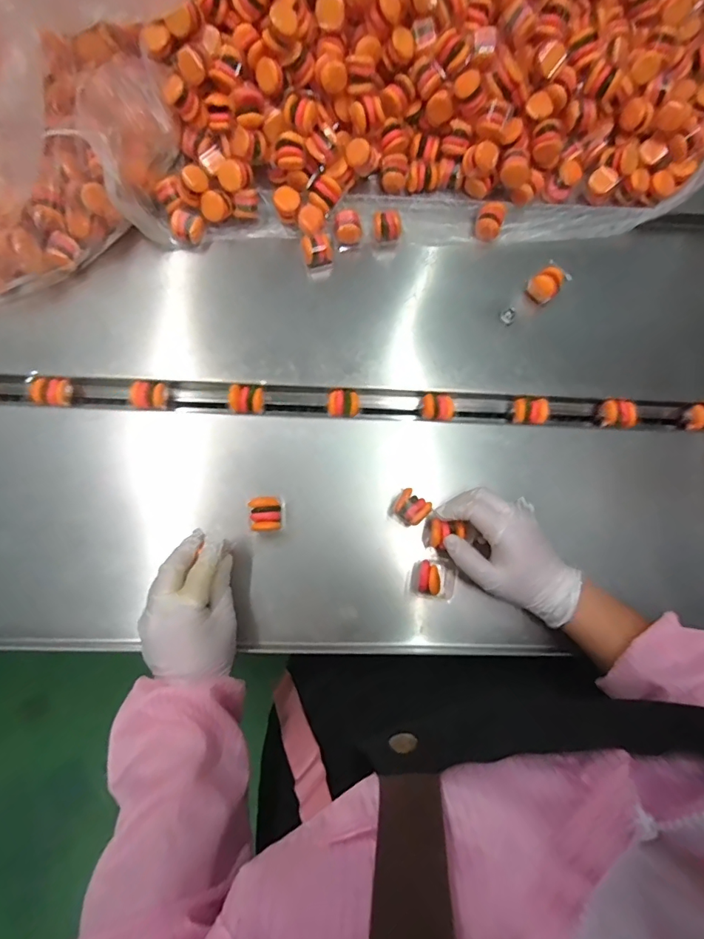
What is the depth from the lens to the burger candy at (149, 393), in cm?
49.3
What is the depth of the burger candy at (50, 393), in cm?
49.5
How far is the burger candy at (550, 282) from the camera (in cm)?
53.6
